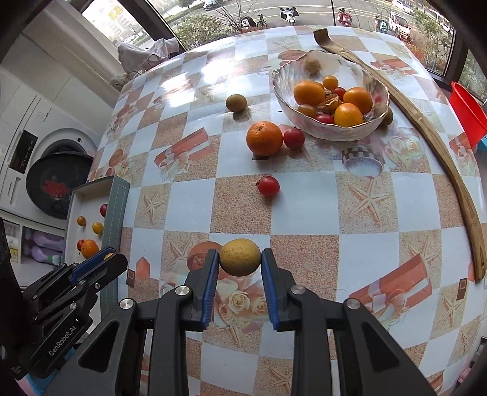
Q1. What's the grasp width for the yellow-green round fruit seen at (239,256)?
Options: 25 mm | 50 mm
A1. 25 mm

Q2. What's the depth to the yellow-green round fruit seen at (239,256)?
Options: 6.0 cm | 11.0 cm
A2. 11.0 cm

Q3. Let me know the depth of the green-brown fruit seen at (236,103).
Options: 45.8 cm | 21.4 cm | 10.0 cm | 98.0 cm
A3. 21.4 cm

